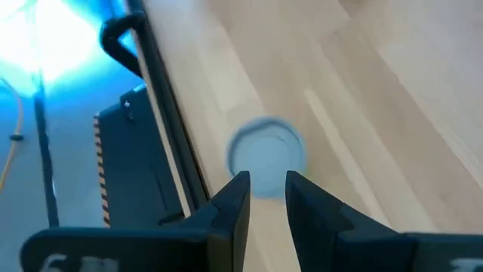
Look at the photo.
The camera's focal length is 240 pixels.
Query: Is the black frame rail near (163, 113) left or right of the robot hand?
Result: Looks like left.
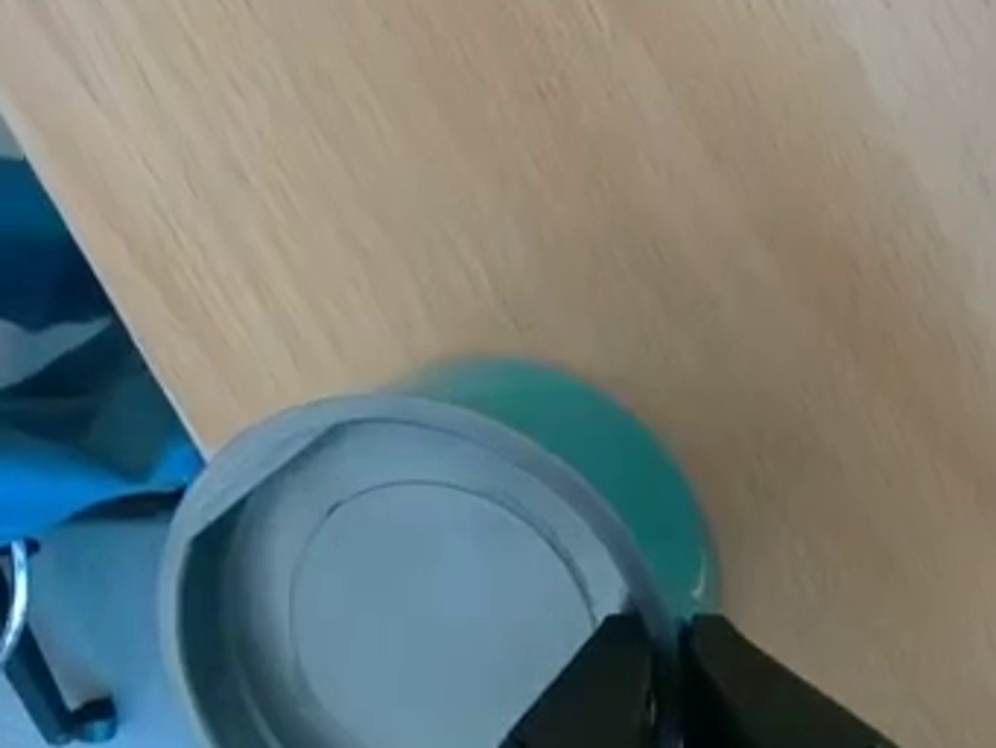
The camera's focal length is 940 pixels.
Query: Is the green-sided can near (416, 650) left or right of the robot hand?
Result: Looks like left.
